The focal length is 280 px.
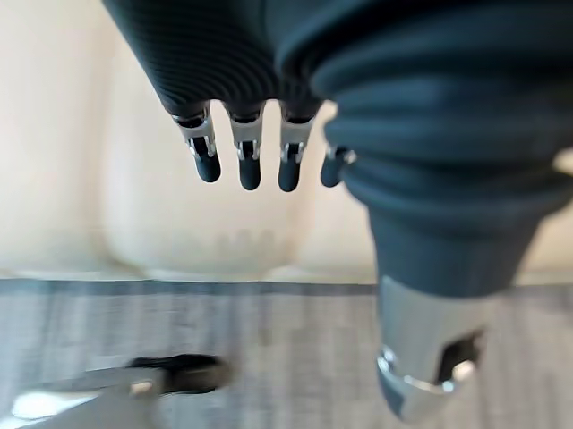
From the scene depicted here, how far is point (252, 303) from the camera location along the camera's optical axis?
0.61 meters

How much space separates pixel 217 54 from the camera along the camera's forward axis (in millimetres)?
69

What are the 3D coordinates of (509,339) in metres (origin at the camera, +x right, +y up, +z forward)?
(0.528, -0.264, 0.683)

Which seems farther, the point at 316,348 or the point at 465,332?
the point at 316,348

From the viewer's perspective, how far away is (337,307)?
2.067ft

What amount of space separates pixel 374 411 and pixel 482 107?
71.8 centimetres

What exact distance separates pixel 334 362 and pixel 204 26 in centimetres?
65.7

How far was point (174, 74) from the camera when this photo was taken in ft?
0.26

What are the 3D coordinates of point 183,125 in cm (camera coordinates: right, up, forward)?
(-4.8, 4.6, 12.4)

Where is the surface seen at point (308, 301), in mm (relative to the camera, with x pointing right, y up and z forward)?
(36, -160, 628)

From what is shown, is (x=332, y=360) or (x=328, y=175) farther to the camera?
(x=332, y=360)

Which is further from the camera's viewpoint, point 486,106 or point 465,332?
point 465,332

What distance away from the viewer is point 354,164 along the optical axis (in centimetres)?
6.4

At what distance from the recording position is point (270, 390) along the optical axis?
0.59 metres

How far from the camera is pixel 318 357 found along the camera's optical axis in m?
0.61

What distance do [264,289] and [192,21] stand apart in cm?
58.6

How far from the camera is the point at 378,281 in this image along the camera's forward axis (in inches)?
2.80

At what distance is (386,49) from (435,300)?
0.164 feet

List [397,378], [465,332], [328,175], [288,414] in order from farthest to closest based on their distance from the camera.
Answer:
[288,414]
[328,175]
[397,378]
[465,332]

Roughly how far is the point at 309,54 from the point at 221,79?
0.04m

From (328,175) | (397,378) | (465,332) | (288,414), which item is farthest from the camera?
(288,414)

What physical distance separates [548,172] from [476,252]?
0.02 metres

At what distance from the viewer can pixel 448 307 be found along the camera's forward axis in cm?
6.1
